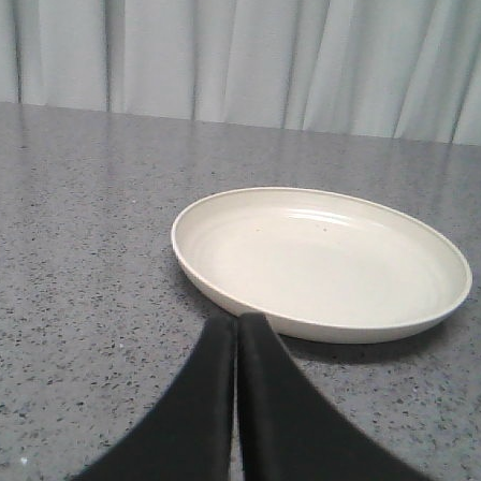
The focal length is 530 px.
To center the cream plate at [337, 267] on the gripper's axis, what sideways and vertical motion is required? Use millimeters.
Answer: Go 78 mm to the right and 99 mm down.
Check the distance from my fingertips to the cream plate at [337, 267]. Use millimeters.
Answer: About 266 mm straight-line.
